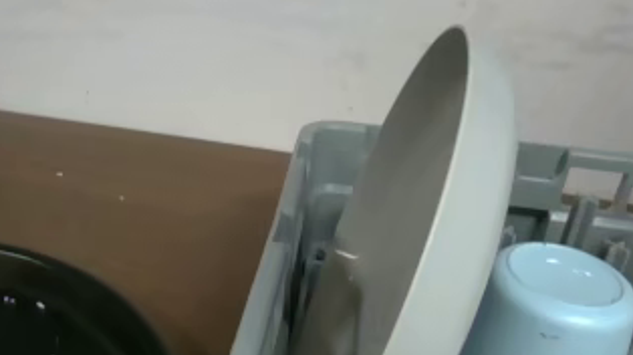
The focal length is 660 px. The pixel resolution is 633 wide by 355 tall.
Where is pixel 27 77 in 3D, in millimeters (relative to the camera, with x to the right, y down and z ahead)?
(-299, -104, 658)

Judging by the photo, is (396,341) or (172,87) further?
(172,87)

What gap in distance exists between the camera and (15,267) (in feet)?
1.290

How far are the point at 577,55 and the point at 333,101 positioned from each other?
0.685 feet

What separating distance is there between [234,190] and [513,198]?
232 mm

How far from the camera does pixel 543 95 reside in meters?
0.595

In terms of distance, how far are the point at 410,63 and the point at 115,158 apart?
0.920ft

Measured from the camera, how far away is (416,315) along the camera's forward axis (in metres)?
0.162

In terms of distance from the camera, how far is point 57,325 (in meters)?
0.367

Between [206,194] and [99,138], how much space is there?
0.516ft

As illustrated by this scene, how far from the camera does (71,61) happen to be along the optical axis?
25.36 inches

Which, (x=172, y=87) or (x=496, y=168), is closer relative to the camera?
(x=496, y=168)

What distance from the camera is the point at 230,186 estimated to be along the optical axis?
56.9 centimetres

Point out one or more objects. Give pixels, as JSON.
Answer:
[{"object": "plate", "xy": [418, 269]}]

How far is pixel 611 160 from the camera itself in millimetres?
431

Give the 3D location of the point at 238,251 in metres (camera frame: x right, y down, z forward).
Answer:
(-0.058, 0.055, 0.478)

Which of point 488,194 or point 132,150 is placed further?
point 132,150

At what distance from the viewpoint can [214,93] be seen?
25.08 inches
